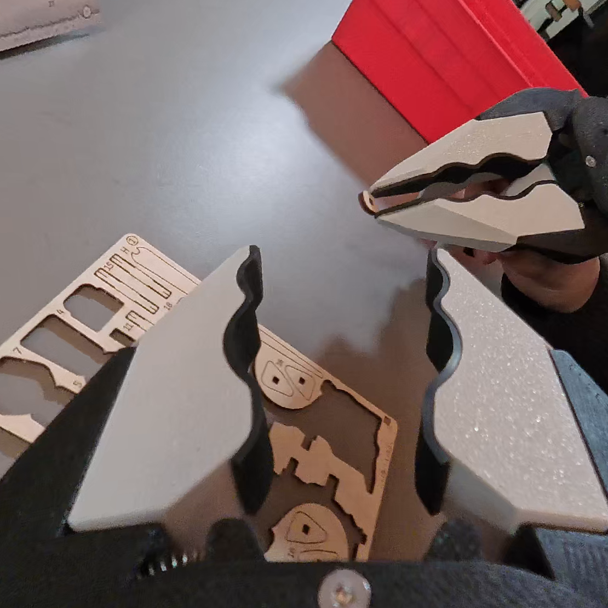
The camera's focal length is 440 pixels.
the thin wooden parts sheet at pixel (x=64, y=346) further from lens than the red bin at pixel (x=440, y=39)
No
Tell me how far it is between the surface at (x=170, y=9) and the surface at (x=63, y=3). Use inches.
3.5 inches
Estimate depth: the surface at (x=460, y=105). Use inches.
15.1 inches
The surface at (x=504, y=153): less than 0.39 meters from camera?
Yes
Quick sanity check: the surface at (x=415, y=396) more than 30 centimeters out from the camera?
No
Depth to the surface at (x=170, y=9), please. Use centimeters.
29.7 centimeters
